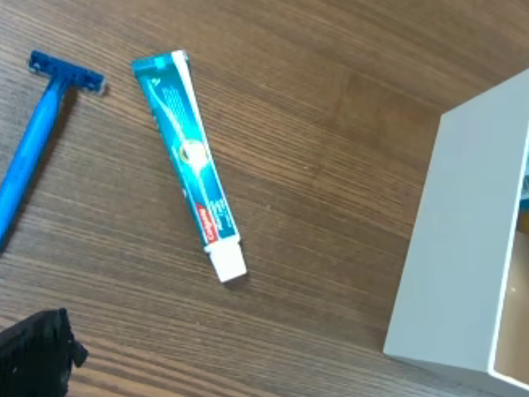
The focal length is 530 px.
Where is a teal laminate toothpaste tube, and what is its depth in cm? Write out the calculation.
Location: (160, 70)
Opposite edges: (157, 55), (223, 281)
Size in the image = √((223 − 157)² + (281 − 55)²) = 235 px
Real size ≈ 14.1 cm
Distance = focal length × real size ÷ size in the image = 530 × 14.1 ÷ 235 = 31.8 cm
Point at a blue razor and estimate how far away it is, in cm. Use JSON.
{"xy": [68, 75], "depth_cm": 29.5}
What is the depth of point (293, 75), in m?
0.367
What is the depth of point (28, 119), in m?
0.292
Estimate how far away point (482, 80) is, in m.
0.438
